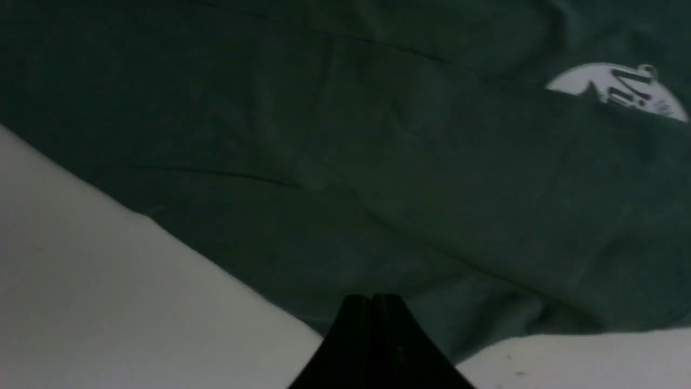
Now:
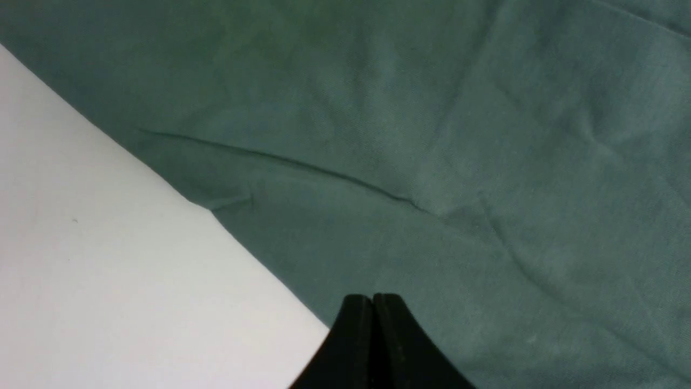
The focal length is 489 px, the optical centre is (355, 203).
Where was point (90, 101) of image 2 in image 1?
[45, 151]
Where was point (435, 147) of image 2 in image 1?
[307, 148]
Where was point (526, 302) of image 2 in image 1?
[376, 239]
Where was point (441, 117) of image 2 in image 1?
[308, 128]
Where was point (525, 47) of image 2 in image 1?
[354, 79]
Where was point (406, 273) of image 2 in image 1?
[297, 234]
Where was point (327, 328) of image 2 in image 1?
[246, 287]
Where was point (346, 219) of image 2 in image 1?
[252, 205]
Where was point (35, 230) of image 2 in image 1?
[1, 258]
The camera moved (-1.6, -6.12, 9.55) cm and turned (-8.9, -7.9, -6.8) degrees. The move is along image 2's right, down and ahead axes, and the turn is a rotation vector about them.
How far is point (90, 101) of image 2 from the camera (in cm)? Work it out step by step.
Match in image 1: (45, 151)
Lens distortion: small
Corrected for the turn = (45, 151) rotated by (8.9, 7.9, 6.8) degrees = (136, 48)
Parallax in y = 48 - 101 = -53 px
Pixels from centre = 48 - 203 = -155 px
Depth = (focal length · move down - pixels from centre · move ahead) / parallax = (489 · (-6.12) - (-155) · 9.55) / (-53) = (-2992.68 - (-1480.25)) / (-53) = -1512.43 / (-53) = 28.5 cm
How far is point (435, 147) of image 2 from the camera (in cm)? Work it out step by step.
Match in image 1: (307, 148)
Lens distortion: small
Corrected for the turn = (307, 148) rotated by (8.9, 7.9, 6.8) degrees = (386, 68)
Parallax in y = 68 - 147 = -79 px
Pixels from centre = 68 - 203 = -135 px
Depth = (focal length · move down - pixels from centre · move ahead) / parallax = (489 · (-6.12) - (-135) · 9.55) / (-79) = (-2992.68 - (-1289.25)) / (-79) = -1703.43 / (-79) = 21.6 cm
